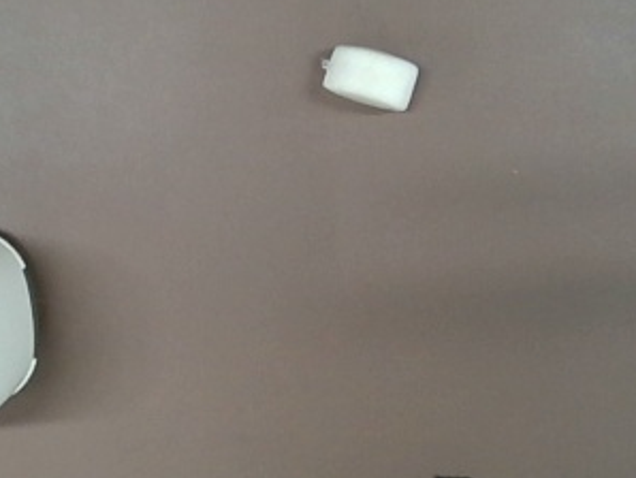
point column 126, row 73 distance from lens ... 60.3 cm
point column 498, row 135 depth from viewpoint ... 62.7 cm
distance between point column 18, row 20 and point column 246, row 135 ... 19.0 cm
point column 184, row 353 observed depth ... 63.6 cm
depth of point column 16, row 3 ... 59.0 cm
